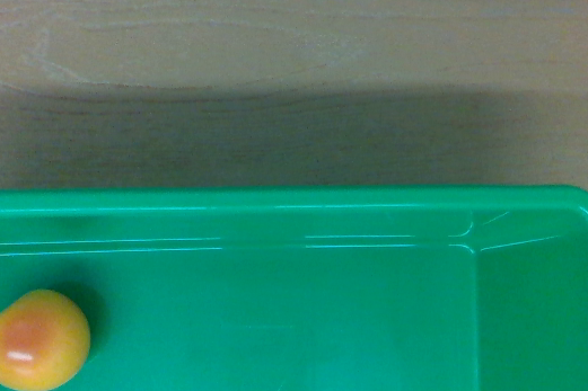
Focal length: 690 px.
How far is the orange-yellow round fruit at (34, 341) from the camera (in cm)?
40.4
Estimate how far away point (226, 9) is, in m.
0.453
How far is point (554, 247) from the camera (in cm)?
37.1
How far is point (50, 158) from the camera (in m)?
0.450
